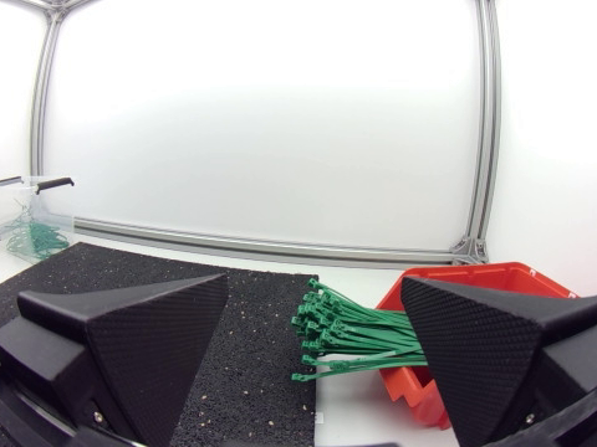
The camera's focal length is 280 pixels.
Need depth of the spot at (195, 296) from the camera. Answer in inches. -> roughly 3.1 inches
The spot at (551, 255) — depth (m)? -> roughly 0.335 meters
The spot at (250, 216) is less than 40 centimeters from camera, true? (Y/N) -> N
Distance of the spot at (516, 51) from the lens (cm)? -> roughly 37.7 centimeters
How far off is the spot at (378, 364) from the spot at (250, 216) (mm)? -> roughly 484 millimeters
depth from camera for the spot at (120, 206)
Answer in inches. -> roughly 26.6 inches
